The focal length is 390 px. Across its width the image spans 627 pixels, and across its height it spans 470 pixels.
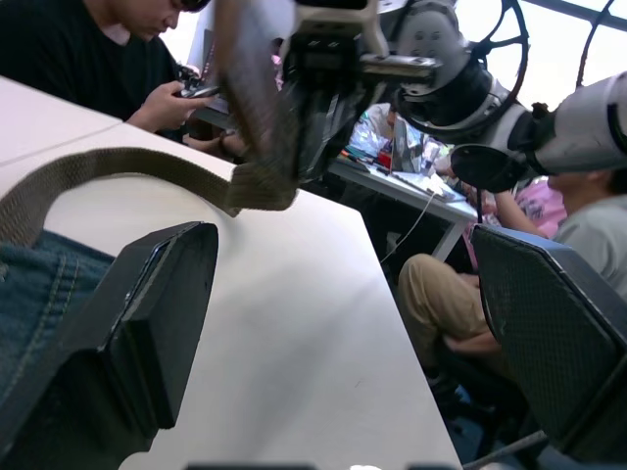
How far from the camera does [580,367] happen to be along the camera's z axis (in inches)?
2.49

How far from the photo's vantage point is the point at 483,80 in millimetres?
308

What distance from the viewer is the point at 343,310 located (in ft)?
1.341

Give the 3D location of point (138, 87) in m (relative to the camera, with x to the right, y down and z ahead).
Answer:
(-0.409, -0.342, 0.897)

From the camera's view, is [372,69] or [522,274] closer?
[522,274]

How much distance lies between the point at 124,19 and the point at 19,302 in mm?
811

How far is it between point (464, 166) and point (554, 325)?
1.077 ft

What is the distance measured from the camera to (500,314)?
3.41 inches

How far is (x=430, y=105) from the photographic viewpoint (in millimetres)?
320

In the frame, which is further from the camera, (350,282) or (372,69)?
(350,282)

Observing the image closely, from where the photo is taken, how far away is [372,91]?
0.214 meters

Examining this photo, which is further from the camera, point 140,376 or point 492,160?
point 492,160

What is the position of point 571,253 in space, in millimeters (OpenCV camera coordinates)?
(50, 4, 74)

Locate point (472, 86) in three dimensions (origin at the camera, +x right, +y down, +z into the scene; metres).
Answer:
(0.127, -0.117, 0.304)

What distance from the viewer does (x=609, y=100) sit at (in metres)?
0.270

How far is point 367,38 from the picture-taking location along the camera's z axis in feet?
0.648

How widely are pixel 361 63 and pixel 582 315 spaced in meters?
0.171

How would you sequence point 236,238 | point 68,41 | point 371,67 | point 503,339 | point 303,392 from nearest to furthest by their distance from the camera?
point 503,339 < point 371,67 < point 303,392 < point 236,238 < point 68,41

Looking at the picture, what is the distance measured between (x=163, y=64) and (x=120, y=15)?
132mm

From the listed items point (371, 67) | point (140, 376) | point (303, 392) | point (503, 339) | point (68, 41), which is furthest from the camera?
point (68, 41)

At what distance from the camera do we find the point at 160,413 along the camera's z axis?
68 millimetres

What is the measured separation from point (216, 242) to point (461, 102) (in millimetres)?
277
